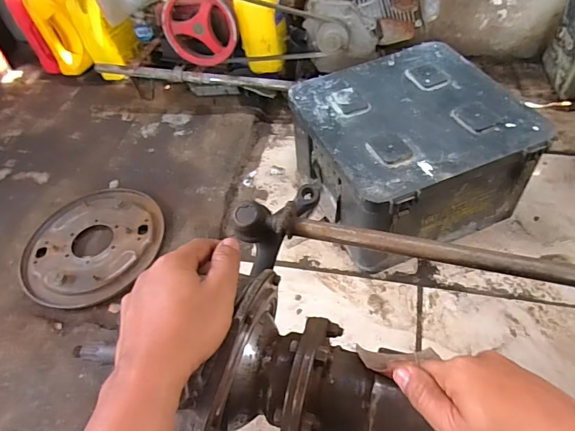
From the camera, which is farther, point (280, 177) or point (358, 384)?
point (280, 177)

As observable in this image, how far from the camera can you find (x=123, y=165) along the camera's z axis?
1.017 meters

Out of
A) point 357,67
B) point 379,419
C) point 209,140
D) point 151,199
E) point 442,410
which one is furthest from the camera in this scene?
point 209,140

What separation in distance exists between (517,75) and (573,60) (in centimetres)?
14.7

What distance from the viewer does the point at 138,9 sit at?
38.14 inches

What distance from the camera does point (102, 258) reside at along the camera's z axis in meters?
0.836

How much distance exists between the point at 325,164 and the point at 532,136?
35.2cm

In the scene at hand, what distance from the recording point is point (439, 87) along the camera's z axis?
31.14 inches

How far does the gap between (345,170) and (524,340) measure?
423mm

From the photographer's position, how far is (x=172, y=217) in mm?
896

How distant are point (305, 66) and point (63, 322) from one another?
78.5 cm

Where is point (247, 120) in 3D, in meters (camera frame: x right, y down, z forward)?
(-0.104, -0.250, 1.075)

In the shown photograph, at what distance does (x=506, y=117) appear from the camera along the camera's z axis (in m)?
0.717

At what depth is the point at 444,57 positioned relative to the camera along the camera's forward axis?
2.755 ft

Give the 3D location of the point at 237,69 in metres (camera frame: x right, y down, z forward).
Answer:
(-0.145, -0.419, 1.169)

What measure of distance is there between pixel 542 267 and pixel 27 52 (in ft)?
5.167

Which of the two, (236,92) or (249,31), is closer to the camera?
(249,31)

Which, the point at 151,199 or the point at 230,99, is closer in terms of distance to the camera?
the point at 151,199

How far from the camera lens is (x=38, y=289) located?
804mm

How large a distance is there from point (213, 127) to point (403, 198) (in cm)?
60.7

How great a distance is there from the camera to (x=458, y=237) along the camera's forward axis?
0.818m

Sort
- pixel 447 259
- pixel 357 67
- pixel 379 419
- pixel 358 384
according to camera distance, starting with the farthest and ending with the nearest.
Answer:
pixel 357 67 → pixel 447 259 → pixel 358 384 → pixel 379 419

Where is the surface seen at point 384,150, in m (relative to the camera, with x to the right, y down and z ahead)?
(0.165, -0.110, 0.693)
